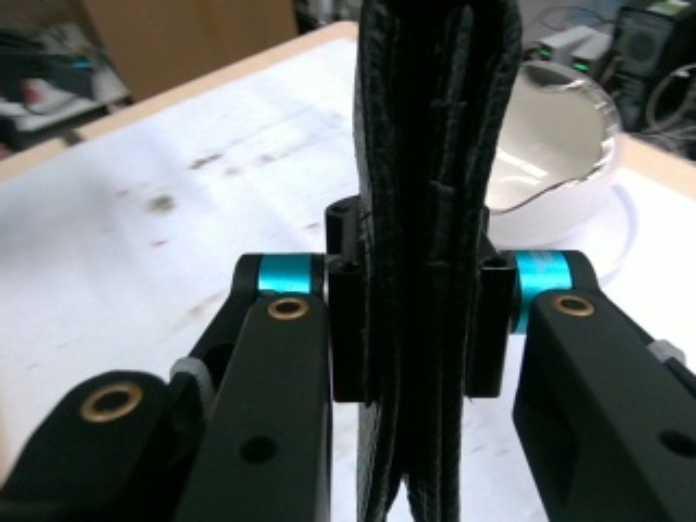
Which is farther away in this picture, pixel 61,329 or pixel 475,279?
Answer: Pixel 61,329
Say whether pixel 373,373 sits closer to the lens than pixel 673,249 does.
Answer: Yes
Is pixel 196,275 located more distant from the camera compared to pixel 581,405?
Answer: Yes
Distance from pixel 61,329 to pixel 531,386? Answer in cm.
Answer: 38.2 centimeters
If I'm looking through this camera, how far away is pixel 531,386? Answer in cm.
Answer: 7.7 centimeters
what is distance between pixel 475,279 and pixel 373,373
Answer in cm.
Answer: 2.7 centimeters
